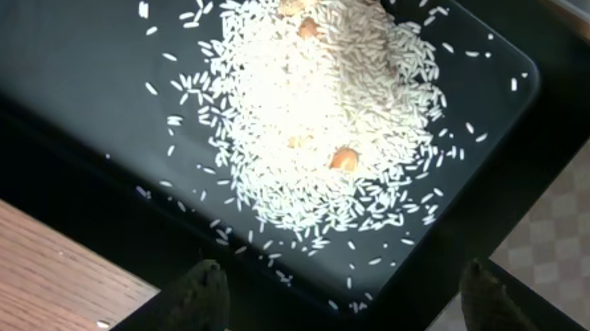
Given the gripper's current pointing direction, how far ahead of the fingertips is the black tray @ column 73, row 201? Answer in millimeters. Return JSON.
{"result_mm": 91}

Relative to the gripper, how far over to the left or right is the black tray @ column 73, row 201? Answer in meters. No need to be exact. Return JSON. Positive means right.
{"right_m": -0.12}

